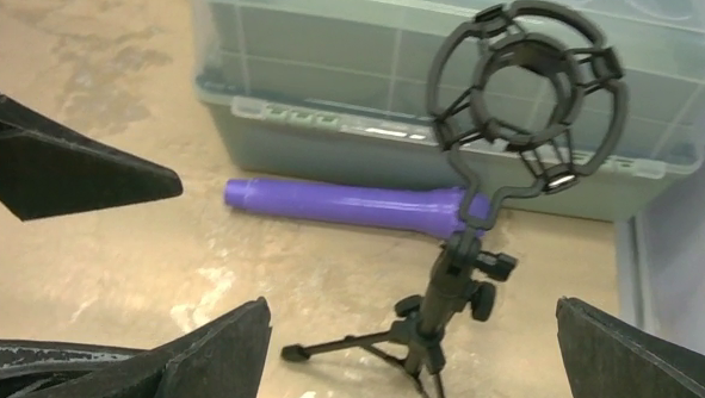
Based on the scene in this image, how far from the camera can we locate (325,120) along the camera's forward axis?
0.403 m

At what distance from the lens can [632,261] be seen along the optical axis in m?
0.491

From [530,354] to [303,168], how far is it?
10.09 inches

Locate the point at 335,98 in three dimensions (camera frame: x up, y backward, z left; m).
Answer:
(0.078, -0.404, 0.012)

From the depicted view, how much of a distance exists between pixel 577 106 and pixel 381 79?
7.30 inches

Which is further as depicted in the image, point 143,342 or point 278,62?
point 143,342

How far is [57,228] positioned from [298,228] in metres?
0.200

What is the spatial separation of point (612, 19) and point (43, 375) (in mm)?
365

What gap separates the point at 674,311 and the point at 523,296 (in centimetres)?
15.6

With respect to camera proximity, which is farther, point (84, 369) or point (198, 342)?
point (84, 369)

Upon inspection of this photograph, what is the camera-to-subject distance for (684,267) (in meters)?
0.461

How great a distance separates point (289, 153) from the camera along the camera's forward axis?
467 millimetres

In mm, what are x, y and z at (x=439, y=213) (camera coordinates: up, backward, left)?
(-13, -445, -76)

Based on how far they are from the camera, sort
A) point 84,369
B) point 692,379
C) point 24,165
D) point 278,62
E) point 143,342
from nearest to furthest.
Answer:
point 692,379 < point 84,369 < point 24,165 < point 278,62 < point 143,342

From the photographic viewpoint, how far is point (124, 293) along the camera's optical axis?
0.440 metres

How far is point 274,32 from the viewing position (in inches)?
14.54

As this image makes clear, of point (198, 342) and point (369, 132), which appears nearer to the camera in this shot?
point (198, 342)

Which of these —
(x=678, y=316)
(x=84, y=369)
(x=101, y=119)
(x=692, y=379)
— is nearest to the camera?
(x=692, y=379)

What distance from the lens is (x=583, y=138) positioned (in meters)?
0.391

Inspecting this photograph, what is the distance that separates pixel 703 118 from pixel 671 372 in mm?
365

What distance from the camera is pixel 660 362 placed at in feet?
0.270

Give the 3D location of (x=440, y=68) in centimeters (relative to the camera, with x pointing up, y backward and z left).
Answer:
(6.6, -25.4, -4.4)

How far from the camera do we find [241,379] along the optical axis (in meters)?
0.126
